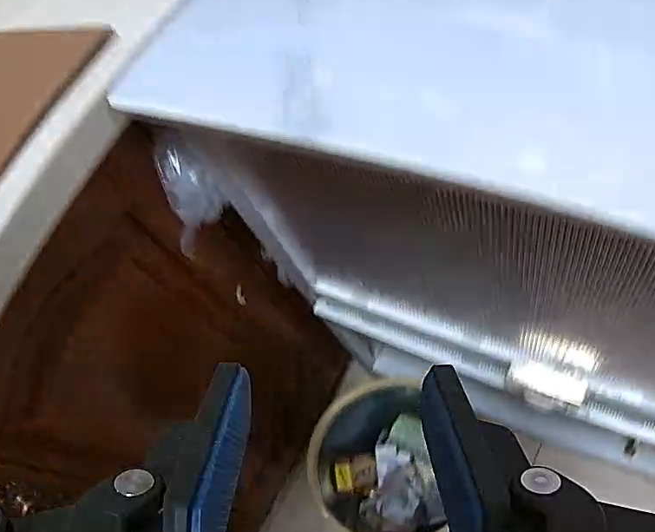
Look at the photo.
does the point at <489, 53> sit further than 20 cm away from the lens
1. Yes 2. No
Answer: 1
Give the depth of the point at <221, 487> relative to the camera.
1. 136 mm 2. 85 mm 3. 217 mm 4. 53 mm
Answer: 2
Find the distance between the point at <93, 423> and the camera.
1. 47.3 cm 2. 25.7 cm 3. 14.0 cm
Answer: 1
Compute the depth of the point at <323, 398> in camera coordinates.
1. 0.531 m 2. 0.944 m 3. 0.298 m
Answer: 2
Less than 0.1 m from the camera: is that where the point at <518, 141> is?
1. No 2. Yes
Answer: 1
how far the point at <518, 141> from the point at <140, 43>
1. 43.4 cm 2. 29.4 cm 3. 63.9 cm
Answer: 2
